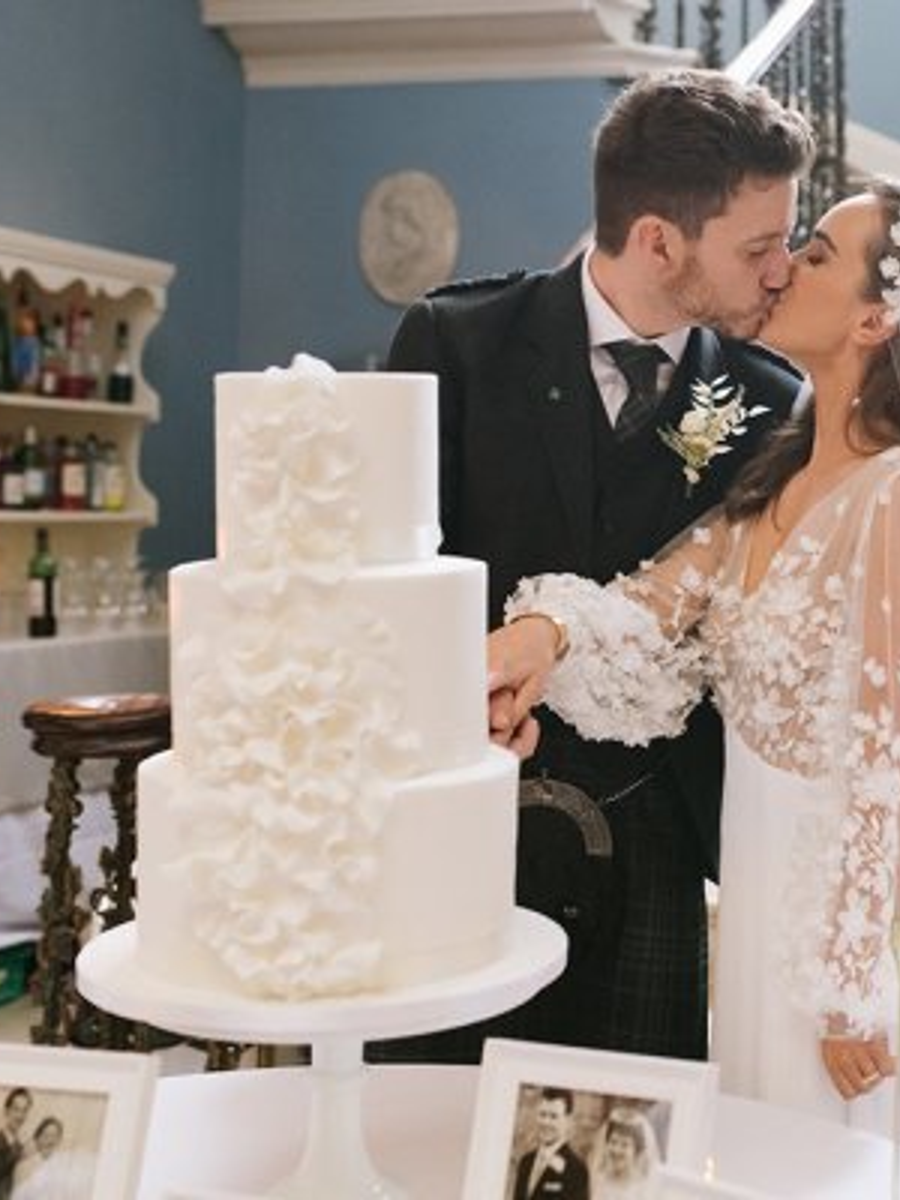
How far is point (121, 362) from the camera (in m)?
6.090
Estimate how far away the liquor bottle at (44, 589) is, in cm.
543.0
